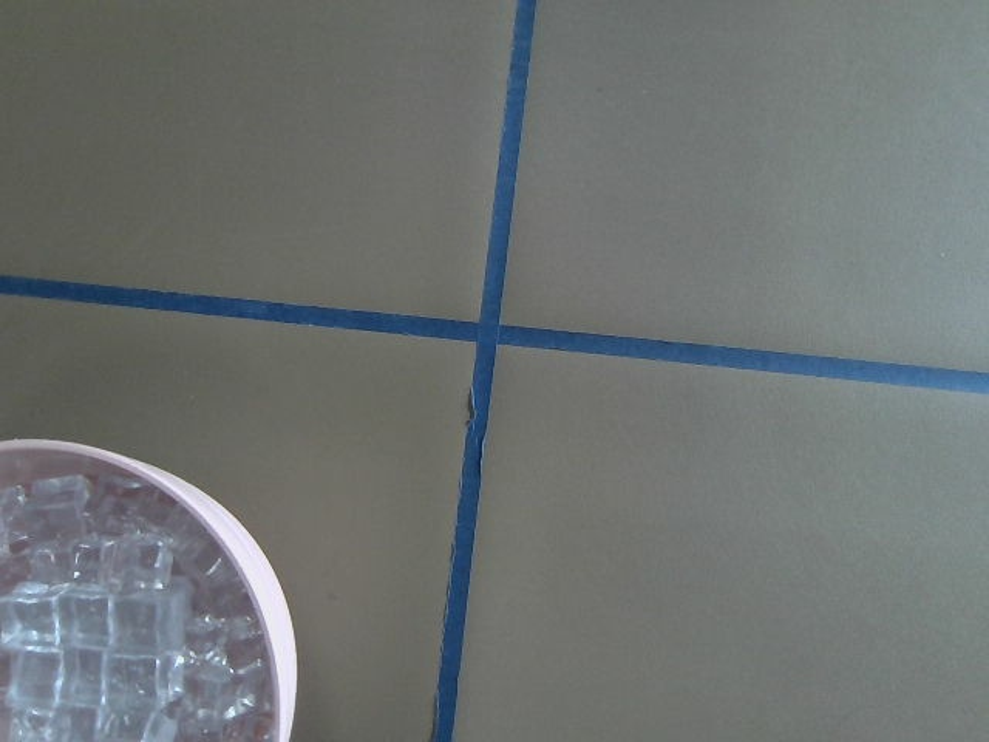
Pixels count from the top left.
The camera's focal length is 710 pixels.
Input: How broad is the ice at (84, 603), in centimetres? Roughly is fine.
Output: 2 centimetres
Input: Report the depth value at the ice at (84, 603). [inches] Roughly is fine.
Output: Somewhere near 12 inches.
